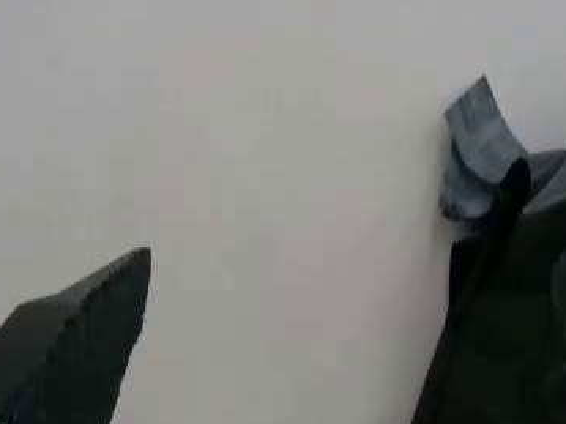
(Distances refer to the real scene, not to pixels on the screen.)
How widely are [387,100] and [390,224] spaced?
0.091m

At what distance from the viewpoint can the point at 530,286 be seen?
46.0cm

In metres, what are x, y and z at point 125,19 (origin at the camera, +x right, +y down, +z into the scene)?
(-0.143, -0.131, 0.489)

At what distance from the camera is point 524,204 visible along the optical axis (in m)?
0.437

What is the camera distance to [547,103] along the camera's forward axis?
0.493 m

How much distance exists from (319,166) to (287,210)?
45 millimetres

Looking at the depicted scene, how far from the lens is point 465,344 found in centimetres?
47.5

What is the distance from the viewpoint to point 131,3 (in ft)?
1.599

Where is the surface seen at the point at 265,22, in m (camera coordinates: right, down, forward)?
(-0.014, -0.131, 0.489)

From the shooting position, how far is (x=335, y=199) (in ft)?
1.653

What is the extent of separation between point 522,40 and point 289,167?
9.52 inches

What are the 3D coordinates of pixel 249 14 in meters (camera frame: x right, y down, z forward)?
(-0.029, -0.136, 0.488)

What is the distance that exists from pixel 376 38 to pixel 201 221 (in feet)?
0.698

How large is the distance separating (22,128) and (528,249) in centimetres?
47.7

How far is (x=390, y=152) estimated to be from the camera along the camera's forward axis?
500 mm

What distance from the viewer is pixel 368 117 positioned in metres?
0.497

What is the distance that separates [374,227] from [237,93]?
6.49 inches

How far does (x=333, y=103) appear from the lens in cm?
49.6
